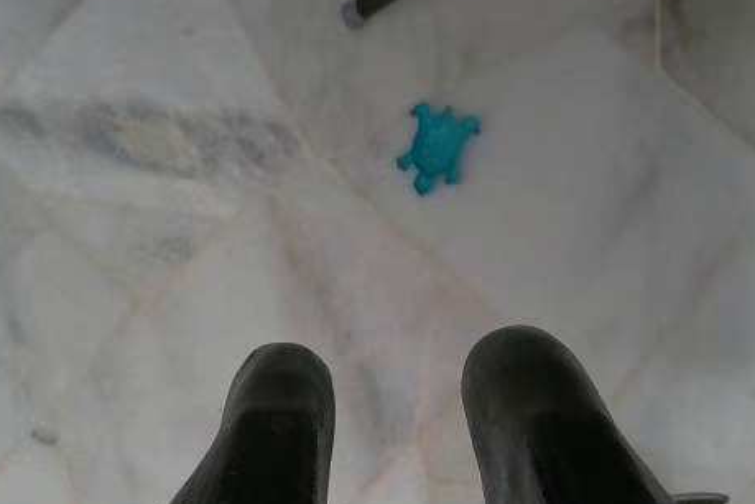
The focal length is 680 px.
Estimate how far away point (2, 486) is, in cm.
76.1
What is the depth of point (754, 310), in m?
0.621
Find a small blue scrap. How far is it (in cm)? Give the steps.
Pixel: (440, 140)
Edge pixels: (419, 194), (450, 108)
Span in the image = √((450 - 419)² + (194 - 108)²) = 91 px
Physical span ≈ 9.3 cm
Depth = focal length · physical span / span in the image = 680 · 9.3 / 91 = 69.5 cm
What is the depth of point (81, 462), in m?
0.741
